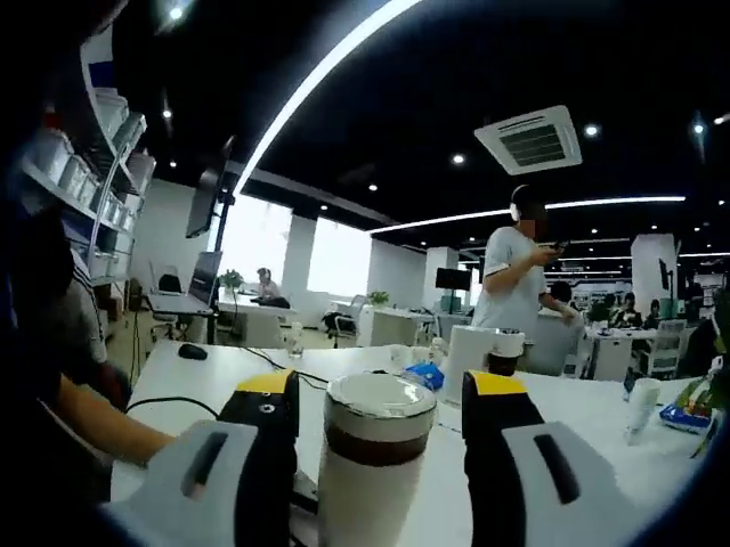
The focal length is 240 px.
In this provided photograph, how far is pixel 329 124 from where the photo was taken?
2579mm

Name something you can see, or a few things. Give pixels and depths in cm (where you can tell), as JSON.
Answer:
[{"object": "white shirt", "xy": [517, 305], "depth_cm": 98.2}, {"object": "cup lid", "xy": [380, 400], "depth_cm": 10.8}, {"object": "cable", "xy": [194, 401]}]

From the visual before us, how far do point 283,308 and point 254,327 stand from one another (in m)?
0.73

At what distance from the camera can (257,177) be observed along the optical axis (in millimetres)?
3574

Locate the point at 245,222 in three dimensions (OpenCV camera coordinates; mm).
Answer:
(-2515, -794, 4028)

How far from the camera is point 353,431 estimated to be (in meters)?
0.09

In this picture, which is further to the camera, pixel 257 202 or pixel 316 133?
pixel 257 202

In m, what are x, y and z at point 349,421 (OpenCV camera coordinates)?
(-0.013, 0.073, 0.095)

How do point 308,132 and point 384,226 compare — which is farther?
point 384,226

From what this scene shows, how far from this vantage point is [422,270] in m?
6.59

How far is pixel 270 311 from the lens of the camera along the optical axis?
83.93 inches

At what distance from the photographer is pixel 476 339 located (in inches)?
21.66

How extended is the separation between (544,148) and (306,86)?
2346 mm

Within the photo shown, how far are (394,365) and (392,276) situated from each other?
5.27m

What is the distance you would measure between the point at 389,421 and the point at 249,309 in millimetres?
2316

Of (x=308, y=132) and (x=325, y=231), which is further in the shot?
(x=325, y=231)

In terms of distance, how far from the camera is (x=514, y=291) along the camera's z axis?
39.28 inches

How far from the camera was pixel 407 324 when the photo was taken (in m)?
3.82
